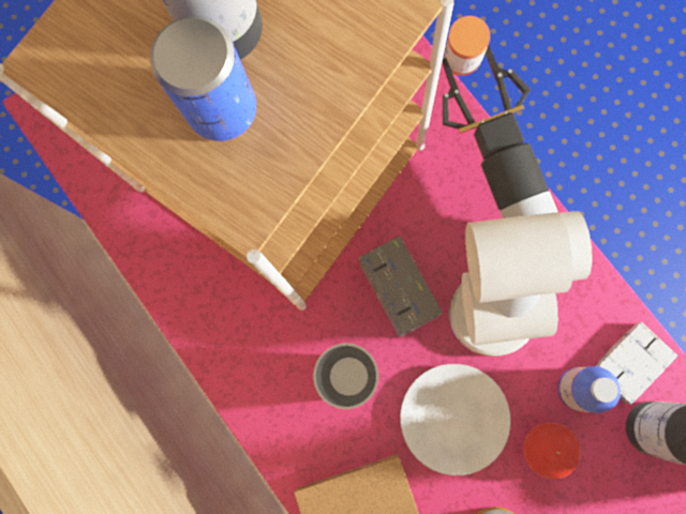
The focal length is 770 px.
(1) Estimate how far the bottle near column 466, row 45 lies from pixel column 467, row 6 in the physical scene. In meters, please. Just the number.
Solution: 1.255
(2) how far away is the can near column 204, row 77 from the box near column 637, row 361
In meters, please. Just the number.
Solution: 0.769
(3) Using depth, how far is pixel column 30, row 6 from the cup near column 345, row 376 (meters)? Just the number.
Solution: 1.691
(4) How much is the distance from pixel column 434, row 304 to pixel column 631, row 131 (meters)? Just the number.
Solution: 1.295
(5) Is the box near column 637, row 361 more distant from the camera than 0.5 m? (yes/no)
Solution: Yes.
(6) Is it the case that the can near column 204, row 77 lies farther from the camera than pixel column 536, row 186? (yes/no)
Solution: No.
